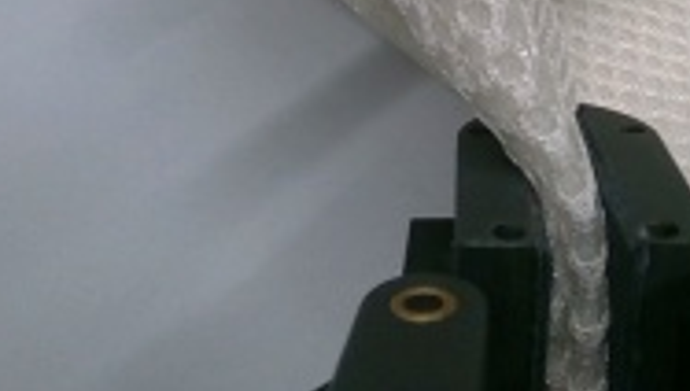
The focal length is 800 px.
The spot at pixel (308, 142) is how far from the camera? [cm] approx. 13.6 centimetres
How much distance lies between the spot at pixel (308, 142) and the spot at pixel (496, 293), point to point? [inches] approx. 2.5 inches
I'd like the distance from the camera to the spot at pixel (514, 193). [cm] approx. 8.6 centimetres
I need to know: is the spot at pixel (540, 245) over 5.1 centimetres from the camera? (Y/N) Y
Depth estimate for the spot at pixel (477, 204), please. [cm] approx. 8.4 centimetres
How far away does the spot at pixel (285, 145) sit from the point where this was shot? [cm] approx. 13.5 centimetres
